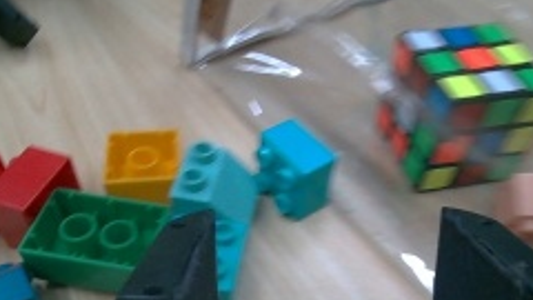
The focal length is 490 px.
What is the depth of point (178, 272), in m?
0.078
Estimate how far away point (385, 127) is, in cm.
26.0
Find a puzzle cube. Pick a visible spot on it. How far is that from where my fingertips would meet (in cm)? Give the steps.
Where the fingertips would meet: at (326, 239), depth ≈ 11.2 cm
Puzzle cube: at (476, 81), depth ≈ 20.8 cm
Ahead = object depth − fingertip depth = 20.8 − 11.2 = 9.6 cm
Right of the fingertips ≈ 7.2 cm
Down from the fingertips ≈ -6.3 cm
Distance = √(ahead² + right² + down²) = √(9.6² + 7.2² + (-6.3)²) = 13.6 cm
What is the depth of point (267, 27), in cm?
32.0
